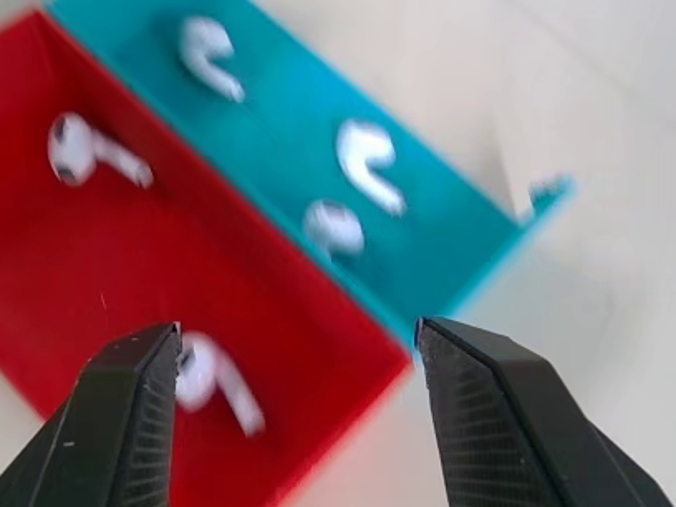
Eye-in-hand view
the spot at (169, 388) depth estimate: 8.7 cm.
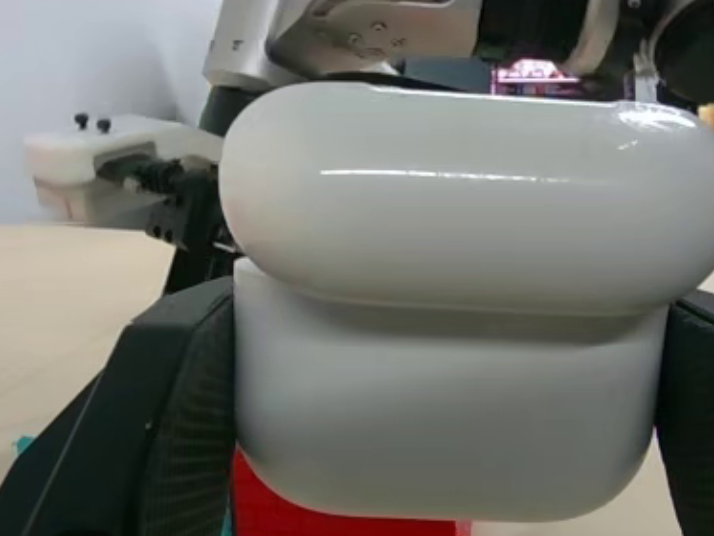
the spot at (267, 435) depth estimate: 8.6 cm.
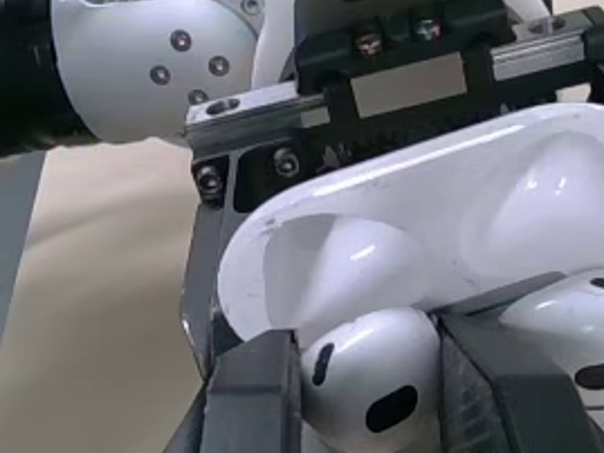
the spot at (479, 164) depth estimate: 10.4 cm.
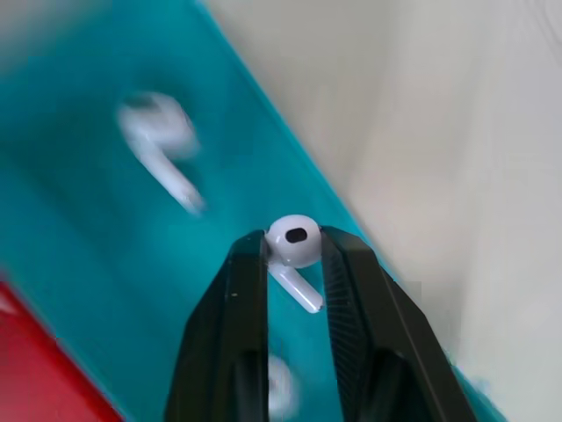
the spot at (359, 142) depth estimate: 13.9 cm.
